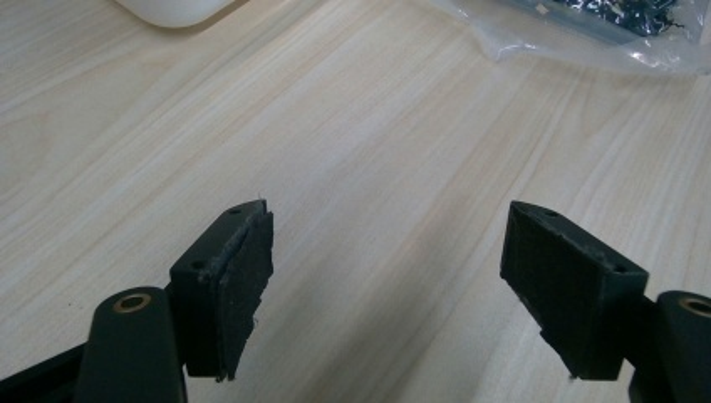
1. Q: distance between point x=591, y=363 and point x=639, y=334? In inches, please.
0.4 in
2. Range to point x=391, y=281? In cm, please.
12.9 cm
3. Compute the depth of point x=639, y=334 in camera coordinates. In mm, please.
65 mm
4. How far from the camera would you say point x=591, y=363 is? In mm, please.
68 mm
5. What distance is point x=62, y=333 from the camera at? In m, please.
0.114 m
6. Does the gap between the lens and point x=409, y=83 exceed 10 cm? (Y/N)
Y
